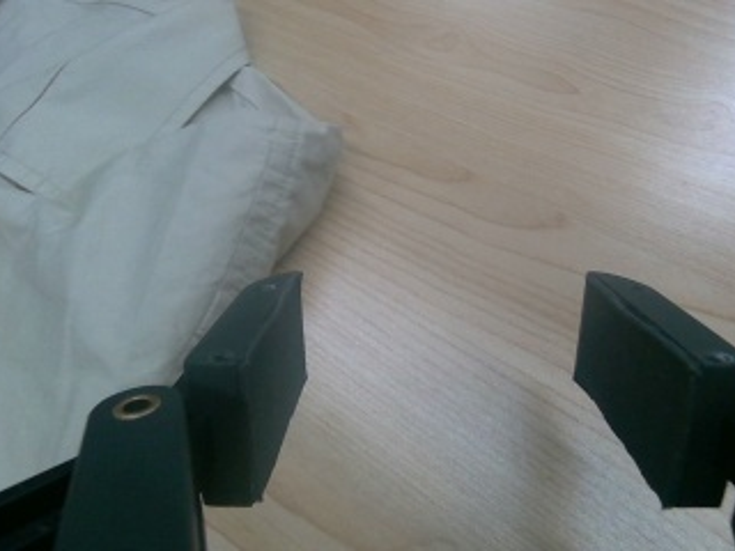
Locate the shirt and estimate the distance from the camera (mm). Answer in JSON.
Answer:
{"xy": [88, 230], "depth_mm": 131}

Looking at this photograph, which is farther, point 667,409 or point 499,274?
point 499,274

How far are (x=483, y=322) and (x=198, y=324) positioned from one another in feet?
0.241

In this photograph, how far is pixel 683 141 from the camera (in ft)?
0.535

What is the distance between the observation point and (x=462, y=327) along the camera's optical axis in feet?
0.449

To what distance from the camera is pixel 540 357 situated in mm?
130

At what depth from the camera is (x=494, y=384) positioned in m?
0.128

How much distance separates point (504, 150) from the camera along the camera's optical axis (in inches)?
6.64

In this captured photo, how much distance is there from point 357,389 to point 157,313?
0.170ft

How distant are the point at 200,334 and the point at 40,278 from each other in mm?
48

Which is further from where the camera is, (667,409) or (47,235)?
(47,235)

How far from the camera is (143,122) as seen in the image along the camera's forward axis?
17.8 centimetres

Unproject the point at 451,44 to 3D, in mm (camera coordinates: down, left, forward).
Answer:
(-94, -34, 201)

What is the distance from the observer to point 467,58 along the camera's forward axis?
195 millimetres

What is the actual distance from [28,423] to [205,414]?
7.7 centimetres

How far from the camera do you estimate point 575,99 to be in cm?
17.8

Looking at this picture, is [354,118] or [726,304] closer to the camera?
[726,304]

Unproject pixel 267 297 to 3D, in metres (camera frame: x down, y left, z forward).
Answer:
(0.004, 0.018, 0.090)
